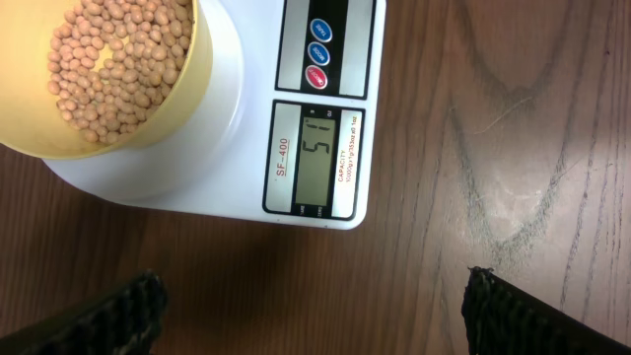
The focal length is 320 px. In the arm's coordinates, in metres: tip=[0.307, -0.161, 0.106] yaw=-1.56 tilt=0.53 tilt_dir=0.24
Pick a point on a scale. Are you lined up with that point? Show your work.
Scale: pixel (263, 162)
Going straight down, the gripper lands at: (338, 240)
Offset right in the image ≈ -0.043 m
Offset up in the image ≈ 0.049 m
Image right, in the arm's axes = (cos(yaw), sin(yaw)) = (cos(-1.56), sin(-1.56)) = (0.011, -1.000)
Image up, in the arm's axes = (-sin(yaw), cos(yaw)) = (1.000, 0.011)
Move = offset right × image right + offset up × image up = -0.043 × (0.011, -1.000) + 0.049 × (1.000, 0.011) = (0.049, 0.044) m
Goal = tip + move = (0.307, -0.161) + (0.049, 0.044) = (0.356, -0.117) m
Distance to move = √(0.049² + 0.044²) = 0.066 m
Lined up (within 0.02 m)? 0.066 ≥ 0.02, so no
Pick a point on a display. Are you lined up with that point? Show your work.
Display: pixel (318, 136)
Going straight down, the gripper lands at: (338, 240)
Offset right in the image ≈ -0.011 m
Offset up in the image ≈ 0.065 m
Image right, in the arm's axes = (cos(yaw), sin(yaw)) = (cos(-1.56), sin(-1.56)) = (0.011, -1.000)
Image up, in the arm's axes = (-sin(yaw), cos(yaw)) = (1.000, 0.011)
Move = offset right × image right + offset up × image up = -0.011 × (0.011, -1.000) + 0.065 × (1.000, 0.011) = (0.065, 0.012) m
Goal = tip + move = (0.307, -0.161) + (0.065, 0.012) = (0.372, -0.149) m
Distance to move = √(0.065² + 0.012²) = 0.066 m
Lined up (within 0.02 m)? 0.066 ≥ 0.02, so no
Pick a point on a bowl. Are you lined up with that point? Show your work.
Bowl: pixel (35, 133)
Going straight down, the gripper lands at: (338, 240)
Offset right in the image ≈ -0.149 m
Offset up in the image ≈ 0.059 m
Image right, in the arm's axes = (cos(yaw), sin(yaw)) = (cos(-1.56), sin(-1.56)) = (0.011, -1.000)
Image up, in the arm's axes = (-sin(yaw), cos(yaw)) = (1.000, 0.011)
Move = offset right × image right + offset up × image up = -0.149 × (0.011, -1.000) + 0.059 × (1.000, 0.011) = (0.057, 0.150) m
Goal = tip + move = (0.307, -0.161) + (0.057, 0.150) = (0.364, -0.011) m
Distance to move = √(0.057² + 0.150²) = 0.160 m
Lined up (within 0.02 m)? 0.160 ≥ 0.02, so no
